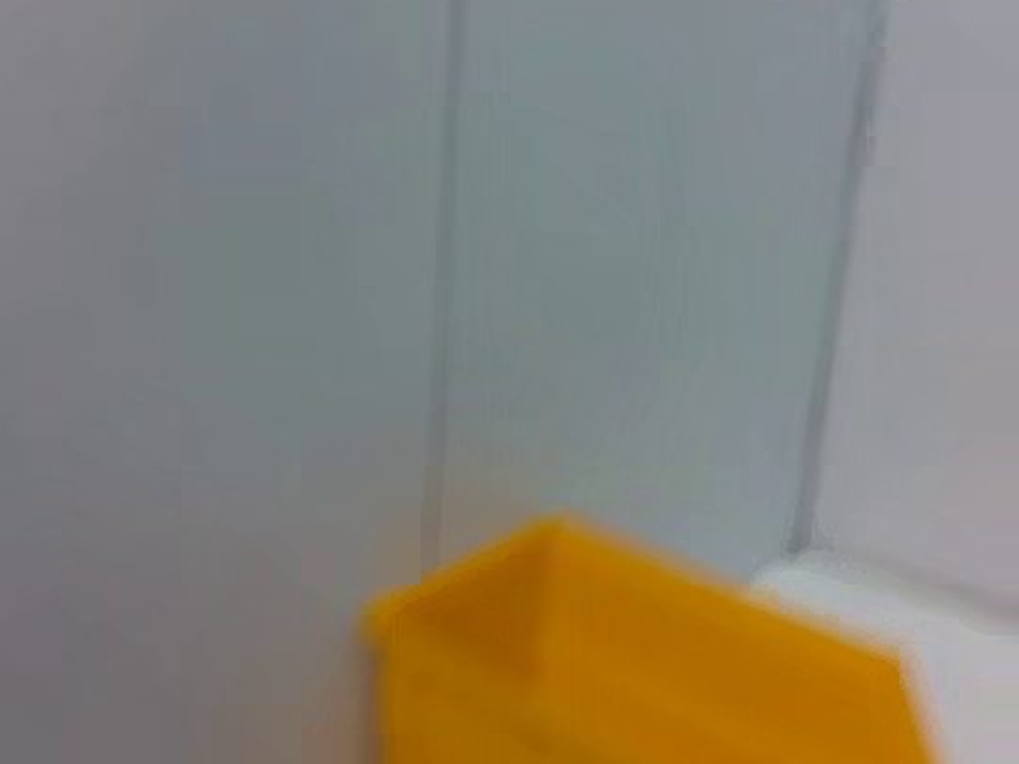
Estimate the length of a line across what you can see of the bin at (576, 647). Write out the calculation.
True size ≈ 21.3 cm
Edges: (371, 640), (857, 640)
Apparent size = 857 - 371 = 486 px
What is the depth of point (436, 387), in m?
0.525
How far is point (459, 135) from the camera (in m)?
0.499
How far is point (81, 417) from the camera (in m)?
0.393
